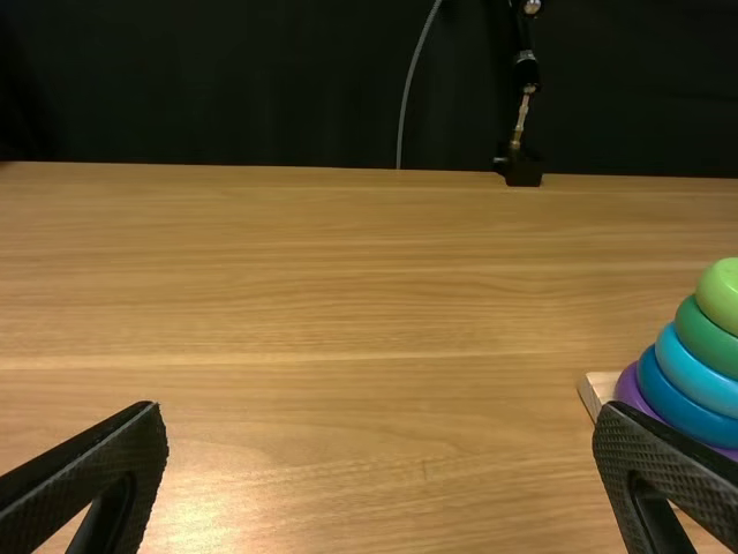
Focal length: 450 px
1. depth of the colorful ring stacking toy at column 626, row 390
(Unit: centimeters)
25.8
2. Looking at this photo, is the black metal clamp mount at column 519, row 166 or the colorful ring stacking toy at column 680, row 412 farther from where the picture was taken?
black metal clamp mount
